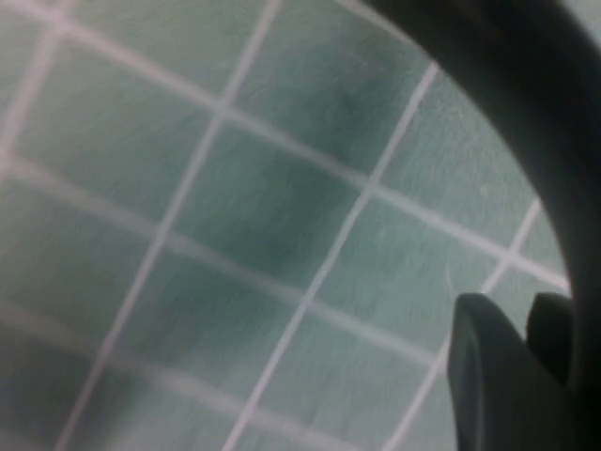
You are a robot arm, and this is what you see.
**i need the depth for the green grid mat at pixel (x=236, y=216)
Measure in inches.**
roughly 6.0 in

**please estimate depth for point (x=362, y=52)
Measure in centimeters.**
roughly 14.4 cm

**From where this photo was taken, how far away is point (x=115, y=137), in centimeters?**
roughly 14.5 cm

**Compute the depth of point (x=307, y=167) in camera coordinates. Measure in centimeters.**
roughly 15.1 cm

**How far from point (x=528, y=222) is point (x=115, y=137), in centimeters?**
roughly 11.1 cm

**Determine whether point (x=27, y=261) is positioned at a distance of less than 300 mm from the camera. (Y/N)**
Y

